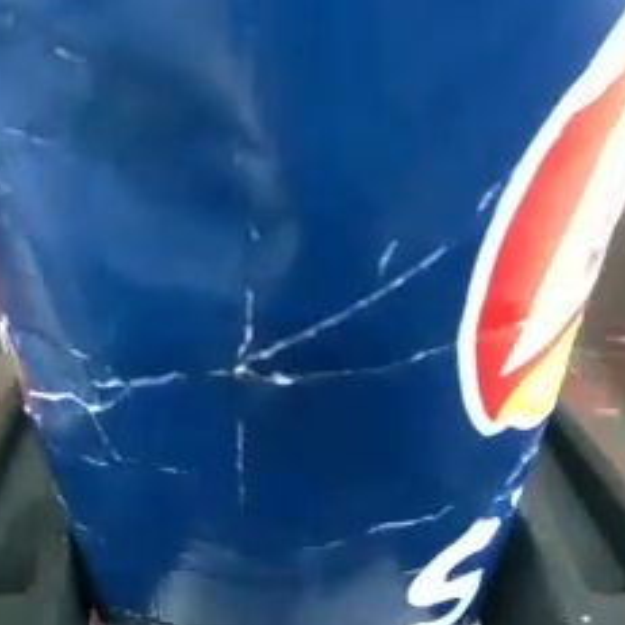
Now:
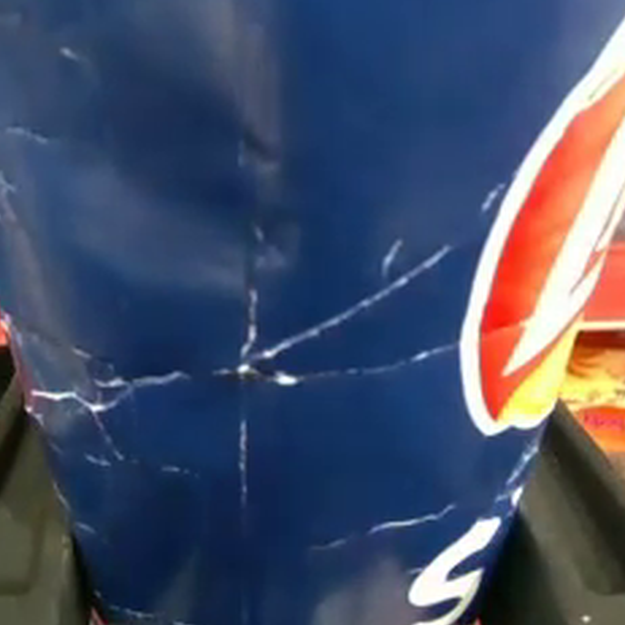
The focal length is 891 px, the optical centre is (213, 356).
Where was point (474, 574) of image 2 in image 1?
on the gripper
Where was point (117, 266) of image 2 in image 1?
on the gripper
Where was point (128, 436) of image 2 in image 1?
on the gripper
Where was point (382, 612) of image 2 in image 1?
on the gripper
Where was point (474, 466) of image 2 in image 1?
on the gripper
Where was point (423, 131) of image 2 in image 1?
on the gripper
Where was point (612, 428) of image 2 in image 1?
hidden
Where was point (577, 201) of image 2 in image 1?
on the gripper
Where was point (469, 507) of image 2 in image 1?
on the gripper
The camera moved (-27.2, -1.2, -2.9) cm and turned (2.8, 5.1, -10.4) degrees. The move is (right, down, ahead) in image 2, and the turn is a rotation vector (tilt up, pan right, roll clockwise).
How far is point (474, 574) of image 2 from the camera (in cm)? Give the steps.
Same point in image 1: it moves with the camera, so can't triangulate
Estimated depth ≈ 9.0 cm
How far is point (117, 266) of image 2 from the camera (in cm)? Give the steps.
Same point in image 1: it moves with the camera, so can't triangulate
Estimated depth ≈ 6.0 cm
